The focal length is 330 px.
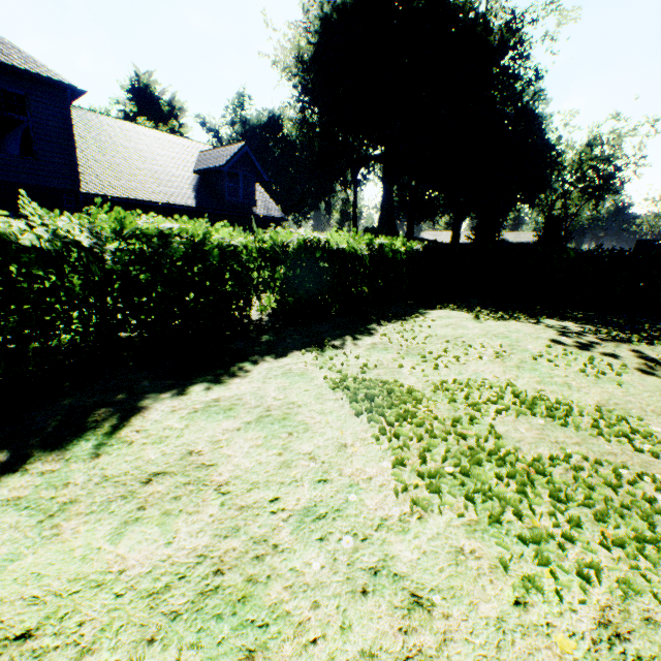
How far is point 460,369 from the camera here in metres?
6.30

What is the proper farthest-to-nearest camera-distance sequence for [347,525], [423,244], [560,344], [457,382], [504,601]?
[423,244] > [560,344] > [457,382] > [347,525] > [504,601]

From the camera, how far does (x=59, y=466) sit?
3238 millimetres

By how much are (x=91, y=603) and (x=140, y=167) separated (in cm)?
1778

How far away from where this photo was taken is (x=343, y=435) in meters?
3.62

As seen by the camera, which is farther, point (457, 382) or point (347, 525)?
point (457, 382)

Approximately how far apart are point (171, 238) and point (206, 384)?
2.70 m

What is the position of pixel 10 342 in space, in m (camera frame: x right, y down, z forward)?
(-4.28, 0.16, 4.42)

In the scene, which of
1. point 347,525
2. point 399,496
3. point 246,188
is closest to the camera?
point 347,525

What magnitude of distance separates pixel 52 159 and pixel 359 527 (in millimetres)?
15519

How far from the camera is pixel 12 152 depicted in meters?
16.8

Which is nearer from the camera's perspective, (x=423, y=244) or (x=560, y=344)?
(x=560, y=344)

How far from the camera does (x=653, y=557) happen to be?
2377 millimetres

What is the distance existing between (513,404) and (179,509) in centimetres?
440

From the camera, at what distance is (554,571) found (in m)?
2.19

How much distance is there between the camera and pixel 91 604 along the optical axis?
6.85ft

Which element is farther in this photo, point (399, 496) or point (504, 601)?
point (399, 496)

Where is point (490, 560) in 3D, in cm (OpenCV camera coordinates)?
(113, 162, 233)

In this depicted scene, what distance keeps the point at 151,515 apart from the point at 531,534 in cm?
303

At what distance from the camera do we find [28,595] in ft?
6.99

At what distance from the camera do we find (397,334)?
807cm

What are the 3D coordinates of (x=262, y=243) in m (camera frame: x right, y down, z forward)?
(-1.56, -2.02, 7.63)

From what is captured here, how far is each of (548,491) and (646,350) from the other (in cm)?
724
